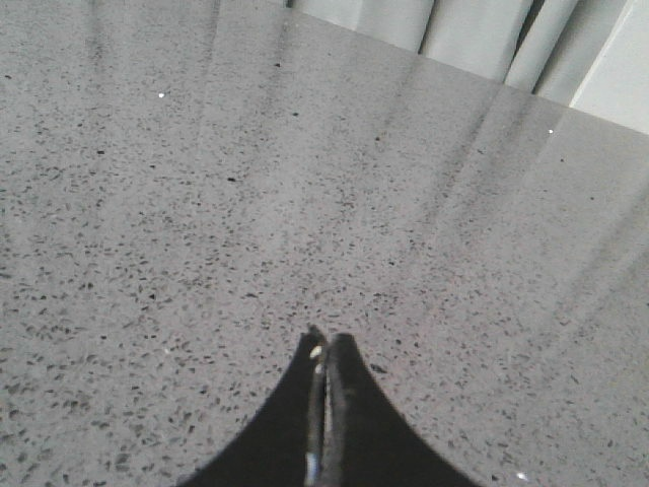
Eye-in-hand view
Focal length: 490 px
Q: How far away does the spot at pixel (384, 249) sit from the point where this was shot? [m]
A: around 0.246 m
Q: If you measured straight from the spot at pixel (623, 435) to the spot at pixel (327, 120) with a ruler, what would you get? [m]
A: around 0.252 m
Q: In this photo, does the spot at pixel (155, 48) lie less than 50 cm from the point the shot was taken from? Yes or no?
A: yes
